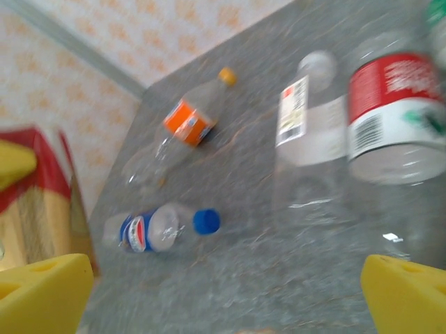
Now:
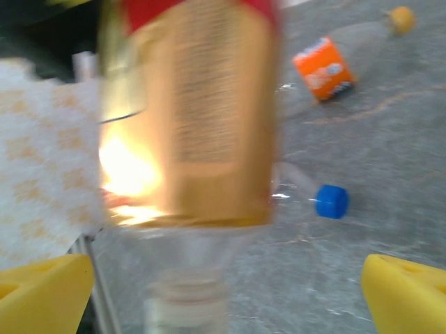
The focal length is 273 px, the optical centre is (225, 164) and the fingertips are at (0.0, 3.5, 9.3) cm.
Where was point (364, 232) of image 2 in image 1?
[236, 236]
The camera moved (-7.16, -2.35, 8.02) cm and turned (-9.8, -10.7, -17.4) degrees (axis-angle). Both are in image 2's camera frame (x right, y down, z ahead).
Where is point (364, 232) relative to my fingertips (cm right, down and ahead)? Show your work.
Match in image 1: (236, 236)
Lens distortion: small
Corrected for the turn = (236, 236) rotated by (9.8, 10.7, 17.4) degrees = (271, 197)
Disparity in x = 271 − 364 = -93 px
Pixels from centre = 271 − 225 = 46 px
Depth = (focal length × move right − pixels from centre × move ahead) ÷ disparity = (273 × (-7.16) − 46 × 8.02) ÷ (-93) = (-1954.68 − 368.92) ÷ (-93) = -2323.6 ÷ (-93) = 25.0 cm
Right of the camera = (x − centre x) × depth ÷ focal length = (364 − 225) × 25.0 ÷ 273 = 12.7 cm
Down from the camera = (y − centre y) × depth ÷ focal length = (232 − 164) × 25.0 ÷ 273 = 6.2 cm
Offset = (right, down, depth) − fingertips = (12.7, 6.2, 25.0) − (0.0, 3.5, 9.3) = (12.7, 2.7, 15.7) cm
Between the fingers? no
